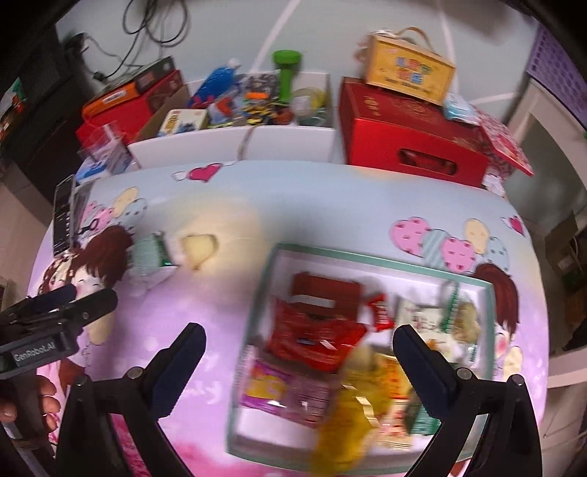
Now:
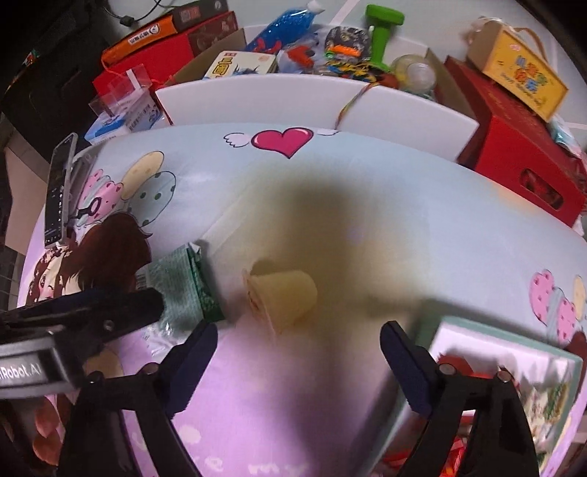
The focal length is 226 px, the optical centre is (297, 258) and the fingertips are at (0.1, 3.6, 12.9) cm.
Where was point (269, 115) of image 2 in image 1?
[197, 158]
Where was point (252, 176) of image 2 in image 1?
[188, 195]
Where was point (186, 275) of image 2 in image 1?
[153, 249]
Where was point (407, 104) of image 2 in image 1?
[282, 132]
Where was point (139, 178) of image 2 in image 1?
[123, 204]
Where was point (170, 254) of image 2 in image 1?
[144, 240]
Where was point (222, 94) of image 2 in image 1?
[170, 146]
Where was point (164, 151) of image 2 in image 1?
[138, 186]
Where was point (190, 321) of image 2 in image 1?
[155, 268]
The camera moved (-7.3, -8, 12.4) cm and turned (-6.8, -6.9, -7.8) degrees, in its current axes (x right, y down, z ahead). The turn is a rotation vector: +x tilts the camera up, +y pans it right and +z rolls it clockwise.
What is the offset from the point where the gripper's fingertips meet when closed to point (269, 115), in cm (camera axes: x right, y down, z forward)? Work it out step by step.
In image 1: (197, 158)
Lens distortion: too large to triangulate
Estimated depth ≈ 22.3 cm
Right of the camera ≈ -3.2 cm
Down from the camera ≈ -16.6 cm
Offset = (right, down, depth) - fingertips = (-3.2, -16.6, 22.3) - (0.1, 3.6, 12.9) = (-3.3, -20.2, 9.4) cm
Is that point where the fingertips would close? no
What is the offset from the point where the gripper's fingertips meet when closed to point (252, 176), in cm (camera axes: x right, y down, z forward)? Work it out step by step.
In image 1: (188, 195)
Lens distortion: too large to triangulate
Estimated depth ≈ 17.8 cm
Right of the camera ≈ -3.8 cm
Down from the camera ≈ -6.9 cm
Offset = (right, down, depth) - fingertips = (-3.8, -6.9, 17.8) - (0.1, 3.6, 12.9) = (-3.9, -10.5, 4.9) cm
Is that point where the fingertips would close? no
